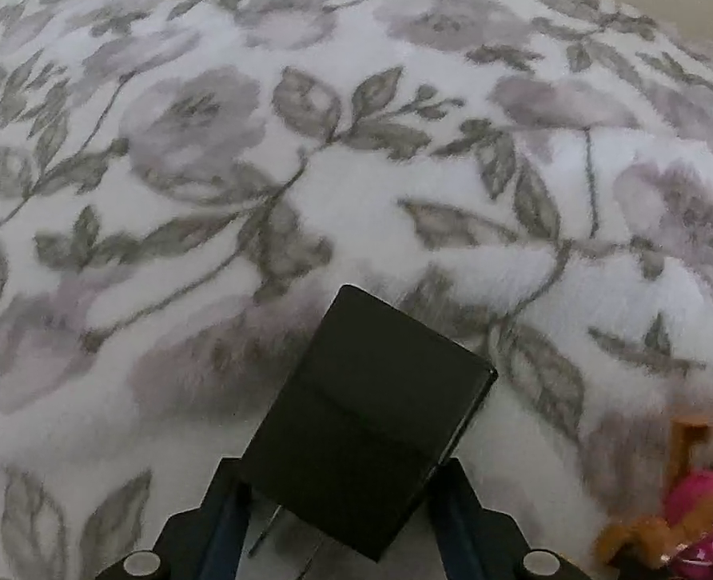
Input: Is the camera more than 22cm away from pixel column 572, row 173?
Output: Nope.
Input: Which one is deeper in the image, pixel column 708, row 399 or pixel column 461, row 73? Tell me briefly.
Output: Pixel column 461, row 73 is deeper.
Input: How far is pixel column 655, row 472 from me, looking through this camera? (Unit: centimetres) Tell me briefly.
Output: Pixel column 655, row 472 sits about 11.8cm away.
